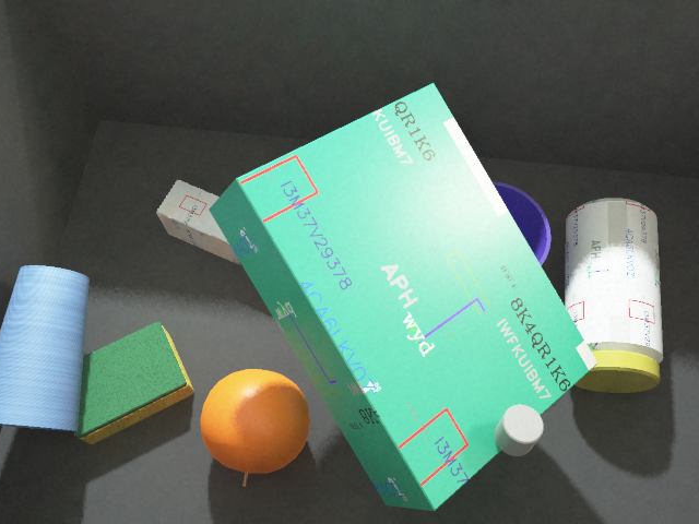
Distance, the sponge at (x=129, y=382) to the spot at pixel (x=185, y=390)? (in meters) roughly 0.043 meters
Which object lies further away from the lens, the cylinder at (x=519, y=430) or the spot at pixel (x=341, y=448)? the spot at pixel (x=341, y=448)
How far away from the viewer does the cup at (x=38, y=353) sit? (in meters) roughly 0.519 meters
